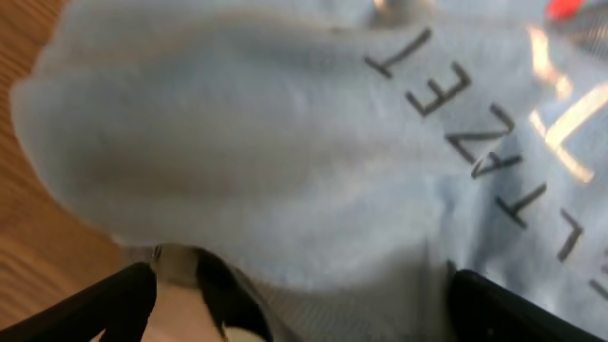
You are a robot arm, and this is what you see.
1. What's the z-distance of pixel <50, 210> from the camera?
Pixel <50, 210> lies at roughly 20 cm from the camera.
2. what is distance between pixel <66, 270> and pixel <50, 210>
From pixel <66, 270> to pixel <50, 210> it is 4 cm.
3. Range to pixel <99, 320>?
From the viewpoint of this photo, pixel <99, 320> is 7 cm away.
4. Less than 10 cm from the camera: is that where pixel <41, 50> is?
no
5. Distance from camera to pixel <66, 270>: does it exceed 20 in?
no
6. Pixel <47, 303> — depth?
Pixel <47, 303> is at a depth of 20 cm.
